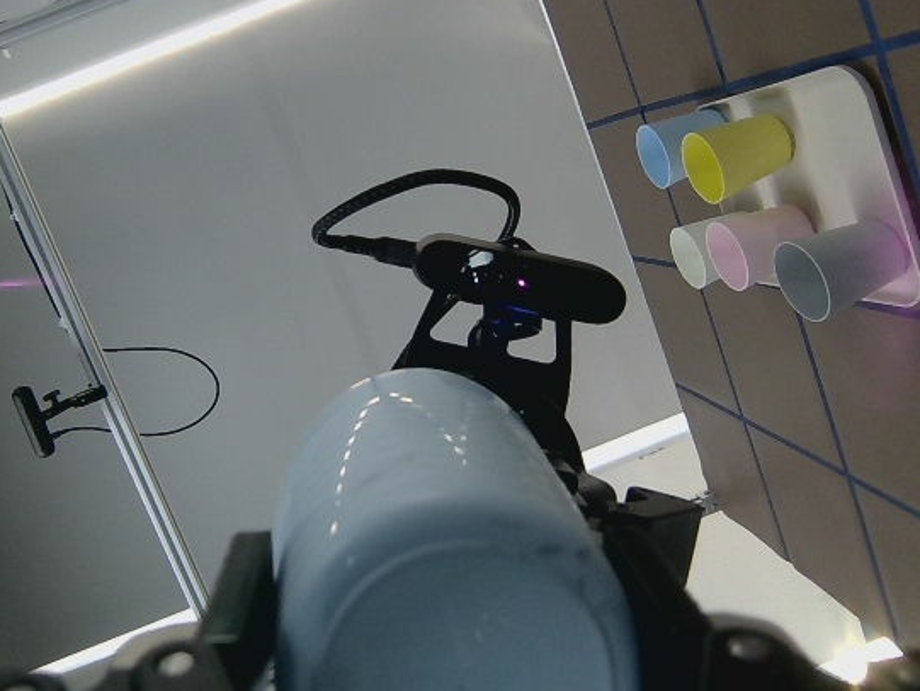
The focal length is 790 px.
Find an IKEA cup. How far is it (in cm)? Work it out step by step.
Pixel: (728, 155)
Edges: (722, 125), (753, 181)
Apparent span = √((753 - 722)² + (181 - 125)²) = 64 px
Actual span ≈ 6.4 cm
Depth = focal length × actual span / apparent span = 790 × 6.4 / 64 = 79.0 cm
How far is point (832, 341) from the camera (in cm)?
84.6
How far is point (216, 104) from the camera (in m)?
2.38
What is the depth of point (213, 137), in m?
2.40
